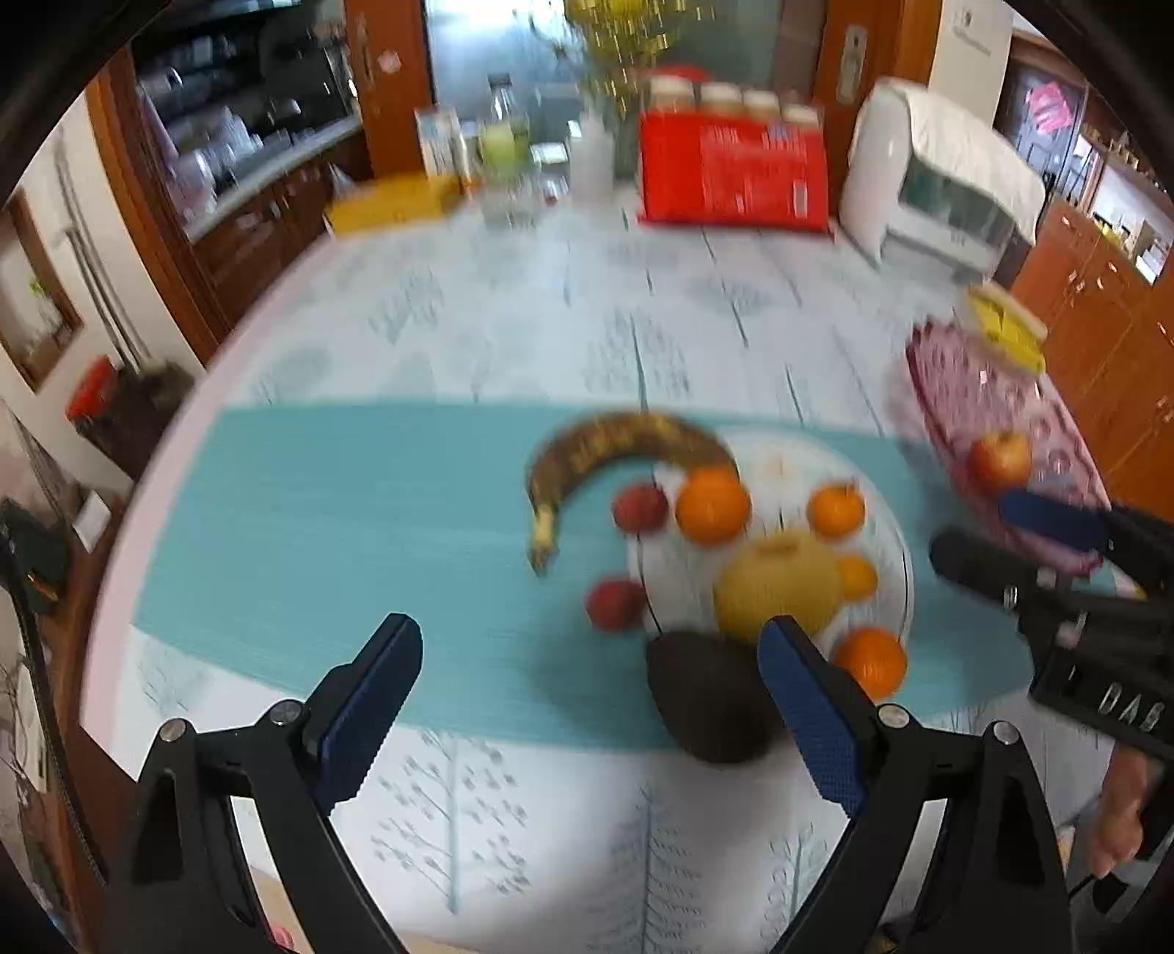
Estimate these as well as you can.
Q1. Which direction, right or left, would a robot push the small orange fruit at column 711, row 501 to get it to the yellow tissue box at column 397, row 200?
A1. left

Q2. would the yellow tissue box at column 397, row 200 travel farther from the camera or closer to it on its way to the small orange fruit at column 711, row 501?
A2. closer

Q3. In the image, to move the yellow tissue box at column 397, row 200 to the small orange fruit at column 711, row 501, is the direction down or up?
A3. down

